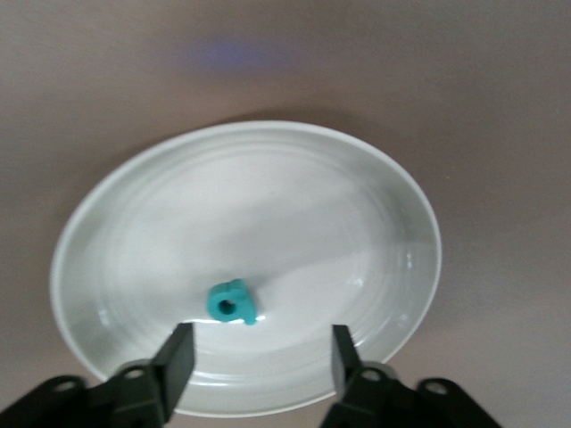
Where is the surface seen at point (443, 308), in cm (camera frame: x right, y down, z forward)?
(11.2, 6.6, 24.5)

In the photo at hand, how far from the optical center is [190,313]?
0.203 metres

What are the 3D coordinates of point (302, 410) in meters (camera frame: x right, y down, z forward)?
(0.012, 0.159, 0.279)

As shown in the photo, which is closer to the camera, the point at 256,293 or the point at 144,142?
the point at 144,142

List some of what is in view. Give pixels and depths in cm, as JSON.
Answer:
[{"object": "beige plate", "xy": [268, 205], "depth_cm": 17.7}]

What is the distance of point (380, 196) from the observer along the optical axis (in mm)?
178

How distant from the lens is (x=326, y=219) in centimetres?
18.7

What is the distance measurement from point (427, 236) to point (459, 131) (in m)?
0.057

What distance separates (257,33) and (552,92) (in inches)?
6.04

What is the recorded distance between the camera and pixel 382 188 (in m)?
0.175

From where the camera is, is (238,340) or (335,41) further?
(238,340)

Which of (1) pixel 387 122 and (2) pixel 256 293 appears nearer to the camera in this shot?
(1) pixel 387 122

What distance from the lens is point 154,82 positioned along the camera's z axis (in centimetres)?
14.4

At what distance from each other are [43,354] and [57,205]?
0.347ft

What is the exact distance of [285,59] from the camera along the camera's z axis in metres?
0.148

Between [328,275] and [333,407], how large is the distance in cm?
11.7

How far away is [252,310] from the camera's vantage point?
0.658 ft

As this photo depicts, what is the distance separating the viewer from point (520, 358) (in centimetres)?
29.6
